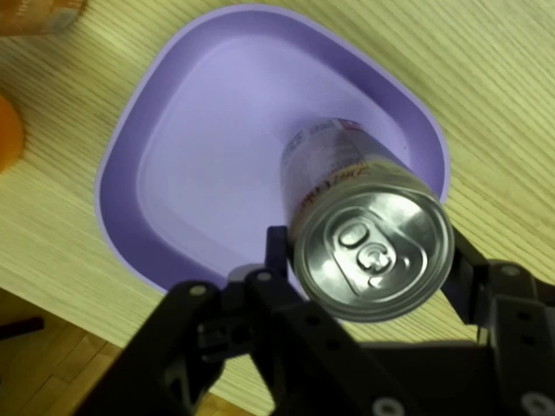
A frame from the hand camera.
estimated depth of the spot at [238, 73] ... 0.243 m
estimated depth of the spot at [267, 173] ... 0.266 m
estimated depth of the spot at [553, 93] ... 0.252 m
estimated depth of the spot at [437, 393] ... 0.084 m
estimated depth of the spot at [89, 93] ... 0.254 m
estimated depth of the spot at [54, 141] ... 0.266 m
